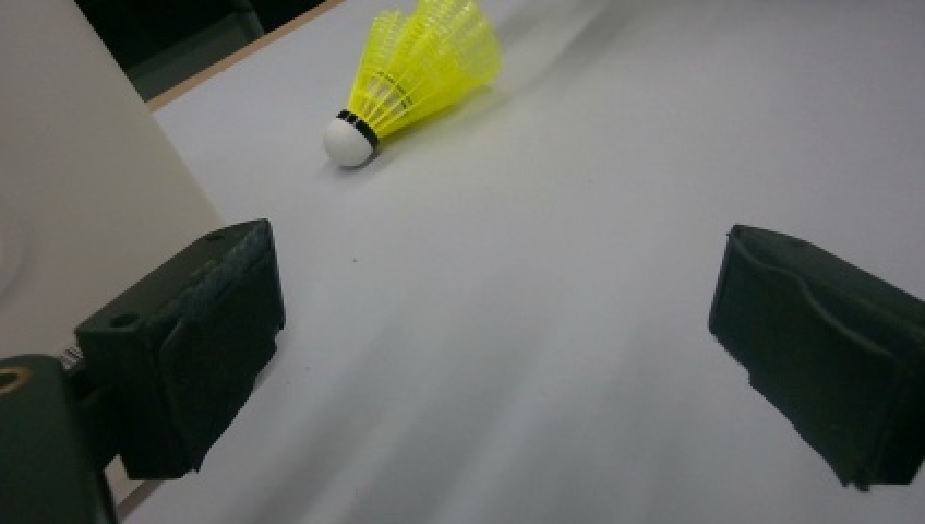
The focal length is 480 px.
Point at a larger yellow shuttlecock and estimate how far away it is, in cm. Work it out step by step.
Position in the image: (433, 55)
Endpoints: (371, 29), (425, 114)
Apparent span = sqrt((425 - 371)^2 + (114 - 29)^2) = 101 px
Real span: about 5.4 cm
Depth = focal length * real span / apparent span = 480 * 5.4 / 101 = 25.7 cm
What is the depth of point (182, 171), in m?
0.147
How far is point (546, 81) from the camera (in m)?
0.292
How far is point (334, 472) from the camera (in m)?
0.144
